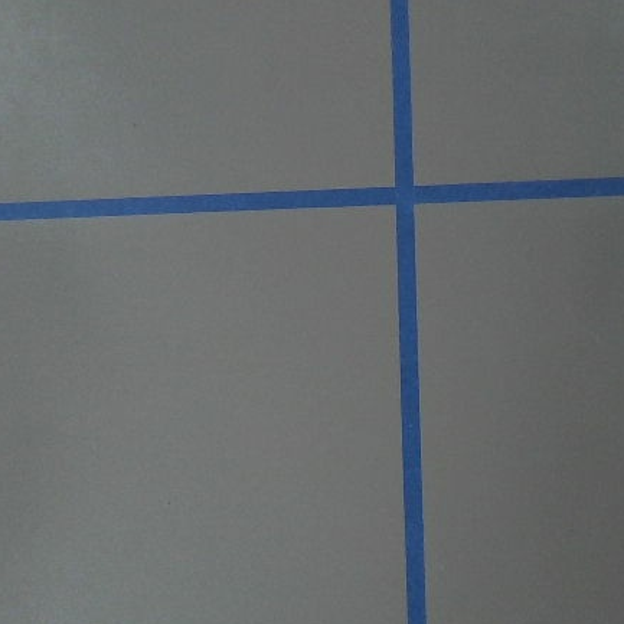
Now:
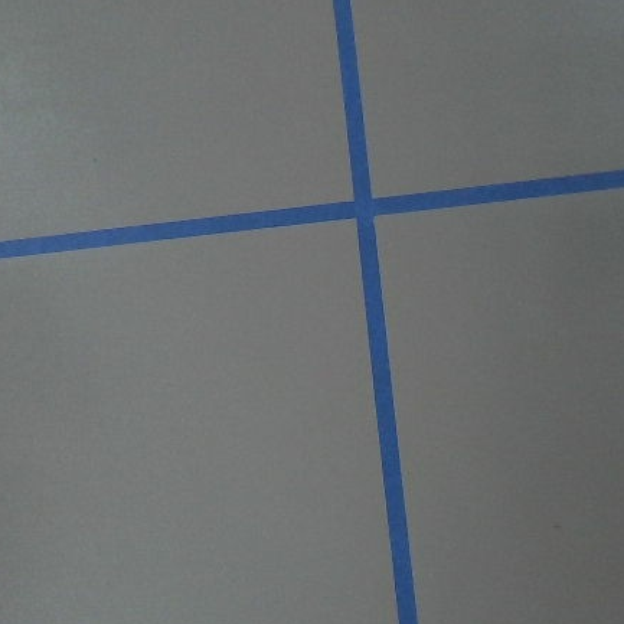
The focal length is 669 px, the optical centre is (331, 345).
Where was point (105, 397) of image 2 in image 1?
[131, 366]
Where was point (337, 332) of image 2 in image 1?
[368, 319]
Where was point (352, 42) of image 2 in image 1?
[406, 21]
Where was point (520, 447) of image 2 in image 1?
[543, 449]
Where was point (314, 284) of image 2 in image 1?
[348, 269]
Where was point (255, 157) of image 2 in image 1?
[298, 134]
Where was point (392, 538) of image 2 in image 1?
[407, 529]
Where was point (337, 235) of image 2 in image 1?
[375, 220]
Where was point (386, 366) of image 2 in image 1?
[415, 358]
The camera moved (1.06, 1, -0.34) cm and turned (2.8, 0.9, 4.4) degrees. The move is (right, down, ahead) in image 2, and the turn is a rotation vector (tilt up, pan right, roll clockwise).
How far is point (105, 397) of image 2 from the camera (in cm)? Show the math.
Same point in image 1: (131, 366)
Lens distortion: small
Corrected for the turn = (131, 366) rotated by (-2.8, -0.9, -4.4) degrees = (122, 415)
Parallax in y = 415 − 397 = 18 px
Pixels from centre = 415 − 345 = 70 px
Depth = (focal length × move down − pixels from centre × move ahead) ÷ parallax = (669 × 1 − 70 × (-0.34)) ÷ 18 = (669 − (-23.8)) ÷ 18 = 692.8 ÷ 18 = 38.5 cm
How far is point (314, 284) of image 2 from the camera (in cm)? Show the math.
Same point in image 1: (348, 269)
Lens distortion: small
Corrected for the turn = (348, 269) rotated by (-2.8, -0.9, -4.4) degrees = (333, 301)
Parallax in x = 333 − 314 = 19 px
Pixels from centre = 333 − 331 = 2 px
Depth = (focal length × move right − pixels from centre × move ahead) ÷ parallax = (669 × 1.06 − 2 × (-0.34)) ÷ 19 = (709.14 − (-0.68)) ÷ 19 = 709.82 ÷ 19 = 37.4 cm
